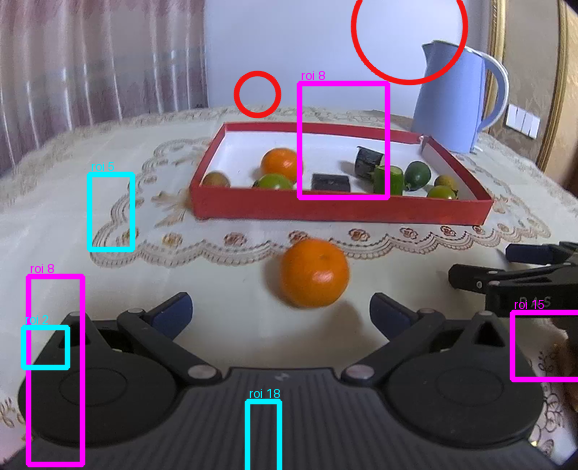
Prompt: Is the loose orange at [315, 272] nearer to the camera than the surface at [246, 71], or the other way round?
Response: the loose orange at [315, 272]

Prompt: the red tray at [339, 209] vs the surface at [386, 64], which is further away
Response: the surface at [386, 64]

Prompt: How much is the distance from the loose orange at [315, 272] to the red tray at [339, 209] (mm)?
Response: 92 mm

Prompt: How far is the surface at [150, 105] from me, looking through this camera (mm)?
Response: 923 mm

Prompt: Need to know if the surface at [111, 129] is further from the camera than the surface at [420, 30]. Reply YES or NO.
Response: NO

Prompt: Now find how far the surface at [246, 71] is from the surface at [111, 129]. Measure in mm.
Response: 794 mm

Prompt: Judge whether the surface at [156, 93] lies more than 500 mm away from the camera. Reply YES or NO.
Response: YES

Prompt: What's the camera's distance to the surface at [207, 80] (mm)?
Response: 1120 mm

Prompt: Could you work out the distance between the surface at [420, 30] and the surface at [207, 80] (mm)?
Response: 978 mm

